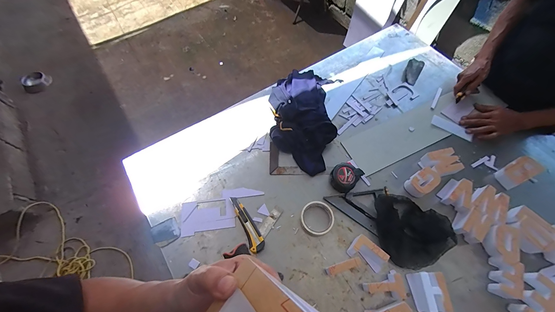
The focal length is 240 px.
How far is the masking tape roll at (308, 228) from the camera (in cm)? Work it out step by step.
Endpoints: (317, 200), (317, 236)
True size ≈ 9.8 cm
Size in the image = 236 - 200 = 36 px
Distance from the camera = focal length · true size / size in the image = 240 · 9.8 / 36 = 65.3 cm
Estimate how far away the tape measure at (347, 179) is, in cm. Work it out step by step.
Endpoints: (353, 165), (334, 189)
True size ≈ 8.9 cm
Size in the image = √((353 - 334)² + (189 - 165)²) = 31 px
Distance from the camera = focal length · true size / size in the image = 240 · 8.9 / 31 = 68.9 cm
